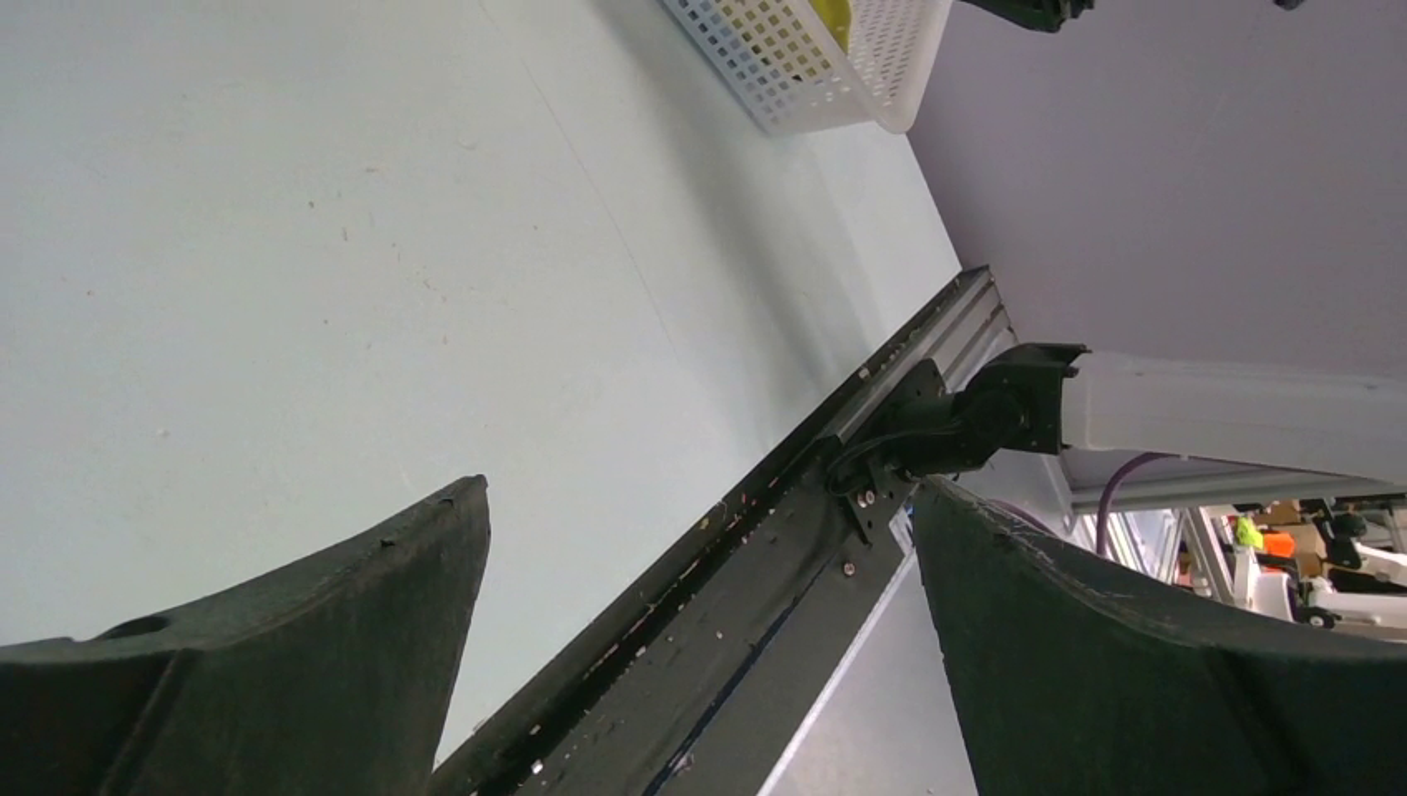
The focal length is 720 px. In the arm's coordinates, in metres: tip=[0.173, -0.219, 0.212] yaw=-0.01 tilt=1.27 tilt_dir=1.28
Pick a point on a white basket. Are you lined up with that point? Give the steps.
White basket: pixel (808, 87)
Spot straight below the gripper: (365, 551)
Error right in the image ≈ 0.229 m
Error up in the image ≈ 0.323 m
Image right, in the arm's axes = (cos(yaw), sin(yaw)) = (cos(-0.01), sin(-0.01)) = (1.000, -0.010)
Image up, in the arm's axes = (-sin(yaw), cos(yaw)) = (0.010, 1.000)
Move = error right × image right + error up × image up = 0.229 × (1.000, -0.010) + 0.323 × (0.010, 1.000) = (0.232, 0.321) m
Target = tip + move = (0.173, -0.219) + (0.232, 0.321) = (0.405, 0.102) m
Length of the move = √(0.232² + 0.321²) = 0.396 m
Lined up (within 0.02 m)? 0.396 ≥ 0.02, so no
